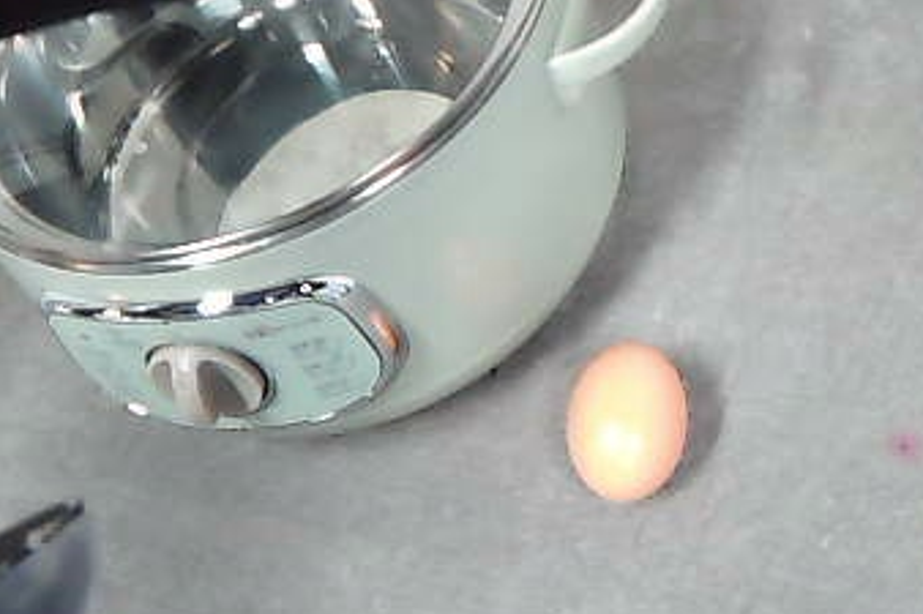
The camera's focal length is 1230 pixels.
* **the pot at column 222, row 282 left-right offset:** left 9.9 cm
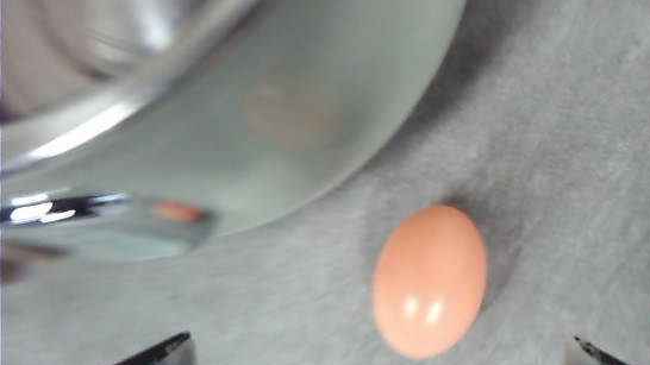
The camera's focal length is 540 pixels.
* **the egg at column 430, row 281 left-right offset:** right 1.5 cm
